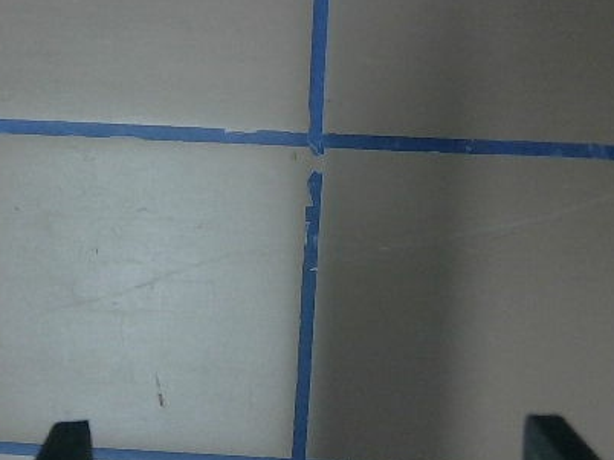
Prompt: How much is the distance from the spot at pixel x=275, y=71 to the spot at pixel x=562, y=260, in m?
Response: 0.238 m

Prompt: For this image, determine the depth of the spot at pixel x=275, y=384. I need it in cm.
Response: 52.0 cm

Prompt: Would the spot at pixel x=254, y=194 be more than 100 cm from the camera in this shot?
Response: no

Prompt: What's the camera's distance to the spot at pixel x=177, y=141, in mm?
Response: 483 mm

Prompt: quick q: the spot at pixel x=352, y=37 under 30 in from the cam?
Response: yes

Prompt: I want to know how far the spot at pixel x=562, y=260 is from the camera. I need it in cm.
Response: 51.0 cm

